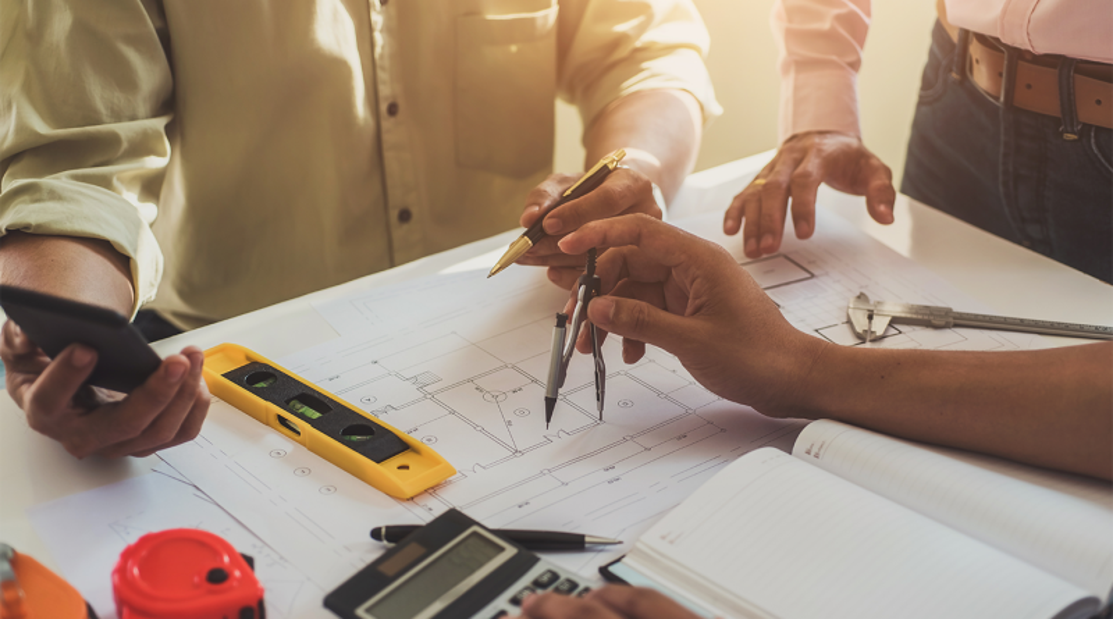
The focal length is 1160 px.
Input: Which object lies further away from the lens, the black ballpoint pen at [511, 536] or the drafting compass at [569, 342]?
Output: the drafting compass
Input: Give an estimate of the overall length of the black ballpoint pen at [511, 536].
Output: roughly 14.1 cm
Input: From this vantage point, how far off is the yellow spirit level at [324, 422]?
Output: roughly 74.8 cm
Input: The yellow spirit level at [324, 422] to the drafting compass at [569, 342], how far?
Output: roughly 17.2 cm
